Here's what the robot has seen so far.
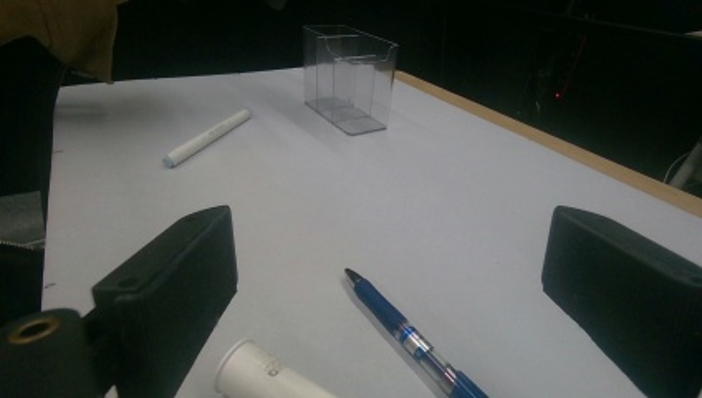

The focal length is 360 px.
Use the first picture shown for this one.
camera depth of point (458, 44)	5 feet
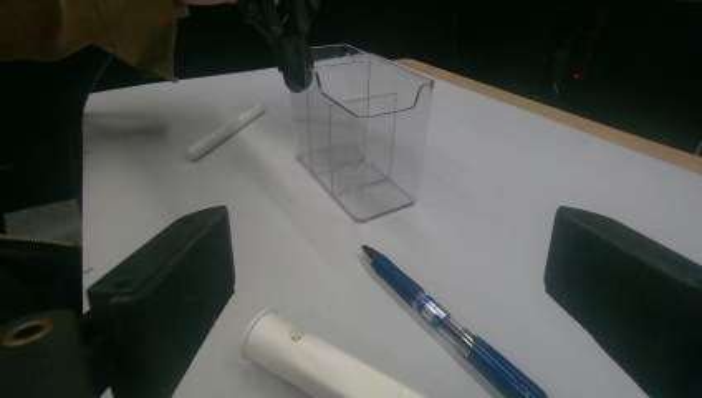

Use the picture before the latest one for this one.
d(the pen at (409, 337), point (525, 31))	5 feet
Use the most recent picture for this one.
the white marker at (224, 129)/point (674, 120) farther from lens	point (674, 120)
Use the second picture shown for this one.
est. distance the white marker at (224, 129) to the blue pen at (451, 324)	1 foot
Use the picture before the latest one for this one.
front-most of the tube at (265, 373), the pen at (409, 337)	the tube
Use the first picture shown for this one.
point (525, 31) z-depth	5 feet
